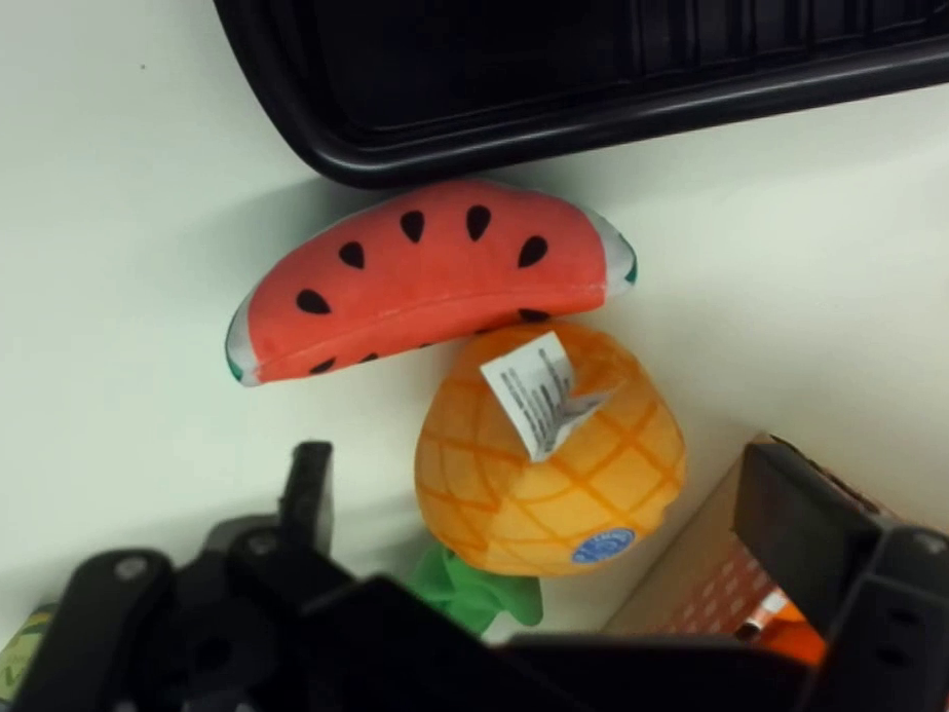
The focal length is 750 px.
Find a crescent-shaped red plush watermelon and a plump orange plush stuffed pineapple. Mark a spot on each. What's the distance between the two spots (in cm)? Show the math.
Crescent-shaped red plush watermelon: pixel (477, 255), depth ≈ 24.0 cm
Plump orange plush stuffed pineapple: pixel (531, 517), depth ≈ 22.3 cm
Difference across the image ≈ 8.2 cm
Depth difference = 24.0 − 22.3 = 1.7 cm
Distance = √(difference across the image² + depth difference²) = √(8.2² + 1.7²) = 8.4 cm
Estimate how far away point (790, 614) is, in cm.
27.0
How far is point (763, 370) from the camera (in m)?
0.29
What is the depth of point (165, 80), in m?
0.27
